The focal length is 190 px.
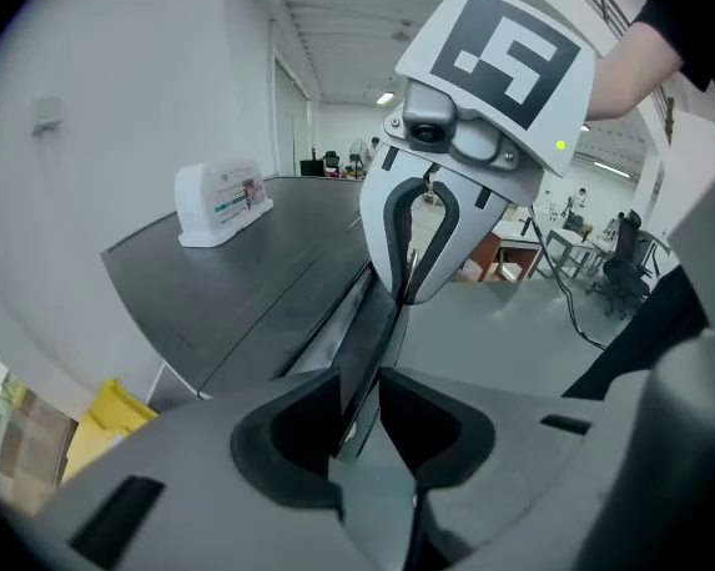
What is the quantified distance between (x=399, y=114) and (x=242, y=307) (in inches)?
6.65

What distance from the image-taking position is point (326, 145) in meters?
4.25

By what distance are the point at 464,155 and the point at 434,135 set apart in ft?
0.07

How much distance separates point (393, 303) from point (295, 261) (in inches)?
4.07

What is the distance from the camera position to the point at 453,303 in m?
1.51

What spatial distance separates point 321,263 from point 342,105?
5.79 metres

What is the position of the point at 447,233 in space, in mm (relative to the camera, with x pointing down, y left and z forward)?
(-34, -60, 115)

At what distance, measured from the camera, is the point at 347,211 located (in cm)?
29.5

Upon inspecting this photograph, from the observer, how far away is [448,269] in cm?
12.2

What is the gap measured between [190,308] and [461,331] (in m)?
1.52

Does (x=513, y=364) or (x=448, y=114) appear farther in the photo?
(x=513, y=364)

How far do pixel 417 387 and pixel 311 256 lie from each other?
0.15 metres

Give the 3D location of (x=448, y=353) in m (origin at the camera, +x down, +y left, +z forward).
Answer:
(0.463, -0.613, 1.165)

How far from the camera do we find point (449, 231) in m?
0.11

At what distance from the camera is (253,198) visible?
0.26 metres

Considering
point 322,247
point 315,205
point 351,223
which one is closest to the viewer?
point 322,247

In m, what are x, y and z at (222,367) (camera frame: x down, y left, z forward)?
(0.049, 0.079, 0.092)

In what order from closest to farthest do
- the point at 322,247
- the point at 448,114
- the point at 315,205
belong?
1. the point at 448,114
2. the point at 322,247
3. the point at 315,205

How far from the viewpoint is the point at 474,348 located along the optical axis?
1.18 m

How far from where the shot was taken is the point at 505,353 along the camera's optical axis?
3.725 ft

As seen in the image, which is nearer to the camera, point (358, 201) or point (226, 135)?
point (358, 201)

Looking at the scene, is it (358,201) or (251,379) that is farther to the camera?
(358,201)

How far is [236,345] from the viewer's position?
104 millimetres
